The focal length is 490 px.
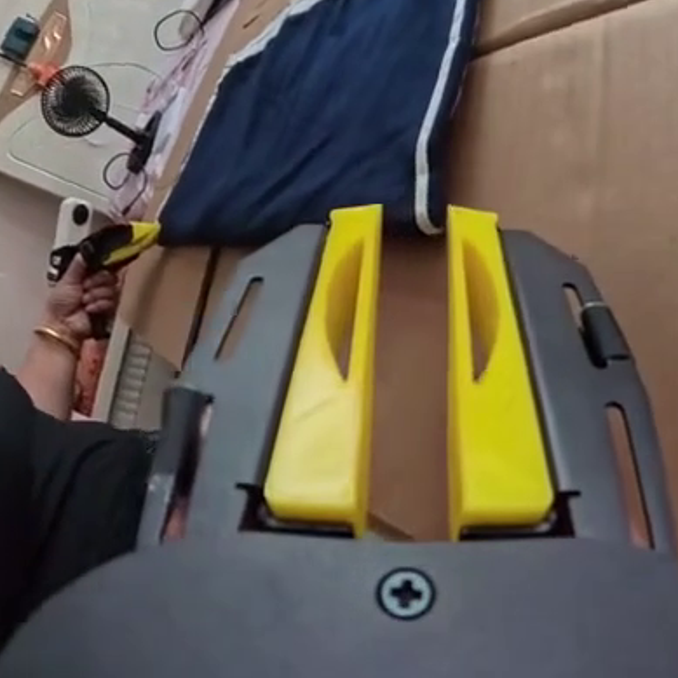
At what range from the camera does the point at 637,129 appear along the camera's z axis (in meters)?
0.204

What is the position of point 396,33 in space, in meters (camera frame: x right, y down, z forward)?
(0.046, -0.264, 0.368)

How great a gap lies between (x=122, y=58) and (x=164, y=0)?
0.372m

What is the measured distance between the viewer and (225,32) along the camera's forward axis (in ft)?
4.009

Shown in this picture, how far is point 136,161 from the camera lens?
1.546 meters

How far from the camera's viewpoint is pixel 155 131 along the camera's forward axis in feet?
4.932

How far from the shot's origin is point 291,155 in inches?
18.80

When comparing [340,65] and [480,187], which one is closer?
[480,187]

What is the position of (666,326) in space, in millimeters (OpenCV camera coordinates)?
(142, 1, 185)

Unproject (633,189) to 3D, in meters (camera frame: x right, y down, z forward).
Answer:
(0.146, -0.068, 0.204)

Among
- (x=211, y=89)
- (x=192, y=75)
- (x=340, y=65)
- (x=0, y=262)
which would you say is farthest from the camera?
(x=0, y=262)

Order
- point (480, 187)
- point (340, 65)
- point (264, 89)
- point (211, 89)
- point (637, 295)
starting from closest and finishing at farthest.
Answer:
1. point (637, 295)
2. point (480, 187)
3. point (340, 65)
4. point (264, 89)
5. point (211, 89)

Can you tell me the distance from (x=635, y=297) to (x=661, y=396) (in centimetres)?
4.8

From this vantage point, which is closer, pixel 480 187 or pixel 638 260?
pixel 638 260

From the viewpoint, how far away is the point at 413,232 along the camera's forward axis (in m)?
0.324

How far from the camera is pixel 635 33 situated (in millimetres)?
205

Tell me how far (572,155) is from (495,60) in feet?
0.393

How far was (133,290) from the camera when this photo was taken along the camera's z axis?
112.0cm

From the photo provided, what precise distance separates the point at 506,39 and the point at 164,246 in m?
0.796

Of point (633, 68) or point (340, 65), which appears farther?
point (340, 65)

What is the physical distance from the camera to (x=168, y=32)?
67.52 inches

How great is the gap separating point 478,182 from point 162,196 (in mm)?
1008

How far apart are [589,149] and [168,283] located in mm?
780
